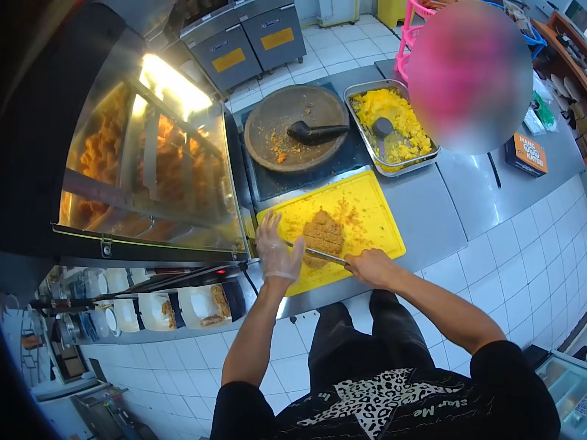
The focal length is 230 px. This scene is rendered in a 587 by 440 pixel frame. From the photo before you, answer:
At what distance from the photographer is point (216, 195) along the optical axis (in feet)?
1.61

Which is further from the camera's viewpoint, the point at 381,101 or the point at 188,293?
the point at 188,293

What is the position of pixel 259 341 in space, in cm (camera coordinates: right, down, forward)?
(-7.7, 24.1, 40.0)

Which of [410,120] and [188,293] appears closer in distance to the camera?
[410,120]

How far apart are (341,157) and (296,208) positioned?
0.19 meters

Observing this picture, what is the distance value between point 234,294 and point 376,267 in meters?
0.40

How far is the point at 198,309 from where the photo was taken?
616 millimetres

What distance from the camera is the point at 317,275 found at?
57.1cm

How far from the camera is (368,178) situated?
0.58m

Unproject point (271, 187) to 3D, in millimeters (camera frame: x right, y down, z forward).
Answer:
(-66, -96, 657)

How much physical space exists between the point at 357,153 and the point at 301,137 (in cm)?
16.4

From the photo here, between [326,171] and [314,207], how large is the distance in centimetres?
11.0

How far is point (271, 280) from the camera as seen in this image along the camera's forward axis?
1.515 ft

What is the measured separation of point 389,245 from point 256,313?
1.175ft

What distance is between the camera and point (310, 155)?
0.58 meters

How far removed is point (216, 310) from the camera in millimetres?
626

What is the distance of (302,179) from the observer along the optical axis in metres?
0.63

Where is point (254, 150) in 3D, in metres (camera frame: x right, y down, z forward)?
(-0.111, -0.190, 0.601)

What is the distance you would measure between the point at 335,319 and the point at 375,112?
2.400ft

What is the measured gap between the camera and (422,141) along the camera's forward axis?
53.9 centimetres
